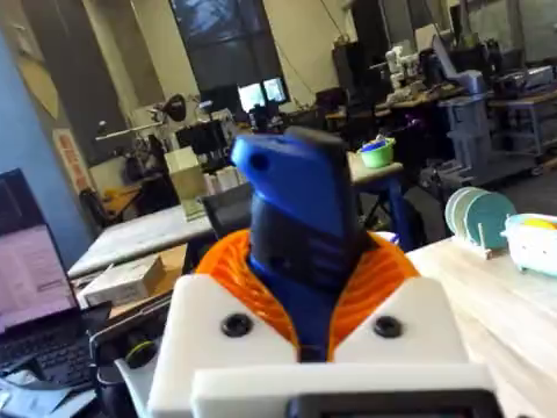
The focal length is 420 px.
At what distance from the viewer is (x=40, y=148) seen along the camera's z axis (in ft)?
8.216

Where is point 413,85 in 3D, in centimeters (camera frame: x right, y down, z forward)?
(124.1, -113.7, 381.3)

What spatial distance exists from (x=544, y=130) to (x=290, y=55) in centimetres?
330.0

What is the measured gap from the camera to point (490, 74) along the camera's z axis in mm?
3432

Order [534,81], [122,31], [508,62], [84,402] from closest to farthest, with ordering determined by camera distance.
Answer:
[84,402] < [534,81] < [508,62] < [122,31]

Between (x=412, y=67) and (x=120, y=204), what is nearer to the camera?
(x=120, y=204)

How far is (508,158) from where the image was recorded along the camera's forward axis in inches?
130.09

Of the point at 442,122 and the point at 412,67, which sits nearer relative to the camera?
the point at 442,122

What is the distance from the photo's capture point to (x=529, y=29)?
403.3 centimetres

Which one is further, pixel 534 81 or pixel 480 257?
pixel 534 81

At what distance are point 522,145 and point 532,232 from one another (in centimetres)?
315.9

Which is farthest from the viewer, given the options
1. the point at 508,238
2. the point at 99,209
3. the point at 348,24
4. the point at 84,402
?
the point at 348,24

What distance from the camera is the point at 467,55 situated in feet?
11.470

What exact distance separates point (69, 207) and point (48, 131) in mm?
455

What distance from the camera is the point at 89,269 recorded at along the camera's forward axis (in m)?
1.832

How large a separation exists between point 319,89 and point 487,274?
5.250 m

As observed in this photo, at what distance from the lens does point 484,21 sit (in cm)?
435.9

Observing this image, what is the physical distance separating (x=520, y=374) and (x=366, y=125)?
3604mm

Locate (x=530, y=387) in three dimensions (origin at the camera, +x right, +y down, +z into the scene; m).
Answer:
(0.296, 0.209, 0.483)

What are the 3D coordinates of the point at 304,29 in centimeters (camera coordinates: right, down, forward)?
(34.8, -237.0, 556.4)

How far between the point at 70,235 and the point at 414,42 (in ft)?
13.472

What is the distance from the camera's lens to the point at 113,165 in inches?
148.52

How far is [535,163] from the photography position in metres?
3.096
